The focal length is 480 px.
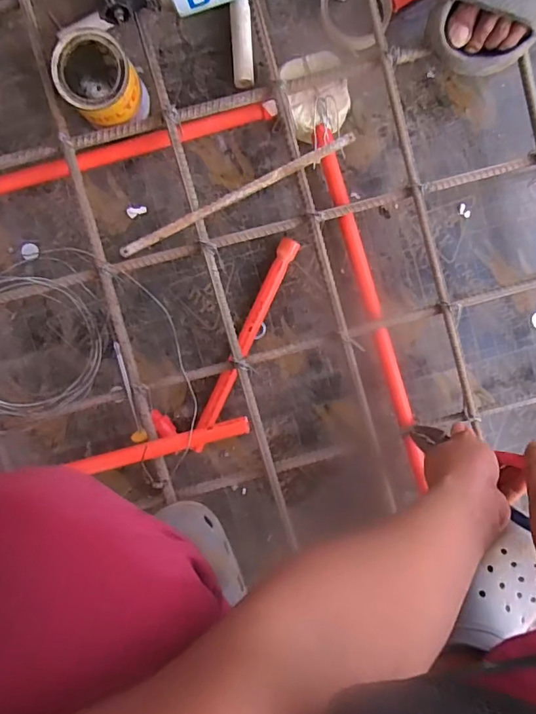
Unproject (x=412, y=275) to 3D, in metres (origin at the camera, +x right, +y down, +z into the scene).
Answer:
(0.195, -0.110, 0.654)

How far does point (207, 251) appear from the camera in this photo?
0.589 meters

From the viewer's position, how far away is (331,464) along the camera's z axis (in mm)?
686

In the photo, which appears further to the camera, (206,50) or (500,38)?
(206,50)

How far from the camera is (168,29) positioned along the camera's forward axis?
0.642 m

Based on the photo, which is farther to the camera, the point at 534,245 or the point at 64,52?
the point at 534,245

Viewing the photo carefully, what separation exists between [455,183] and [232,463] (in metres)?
0.485

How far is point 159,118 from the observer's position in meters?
0.591

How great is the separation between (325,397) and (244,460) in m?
0.144

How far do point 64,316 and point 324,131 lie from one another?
418 mm

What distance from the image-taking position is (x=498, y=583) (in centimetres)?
55.9

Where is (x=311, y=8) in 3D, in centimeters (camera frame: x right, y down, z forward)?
(5.8, -46.4, 64.4)

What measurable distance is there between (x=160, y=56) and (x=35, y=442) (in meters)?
0.545

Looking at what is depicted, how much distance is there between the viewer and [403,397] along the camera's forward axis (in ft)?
2.079

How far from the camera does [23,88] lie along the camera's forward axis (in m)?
0.638

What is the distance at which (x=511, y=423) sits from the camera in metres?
0.707

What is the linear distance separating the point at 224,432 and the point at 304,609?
344 millimetres

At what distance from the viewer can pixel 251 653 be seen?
225 millimetres

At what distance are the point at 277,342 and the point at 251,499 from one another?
0.225 metres

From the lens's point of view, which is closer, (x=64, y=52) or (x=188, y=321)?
(x=64, y=52)

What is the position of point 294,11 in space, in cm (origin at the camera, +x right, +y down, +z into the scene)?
(3.5, -46.0, 64.3)
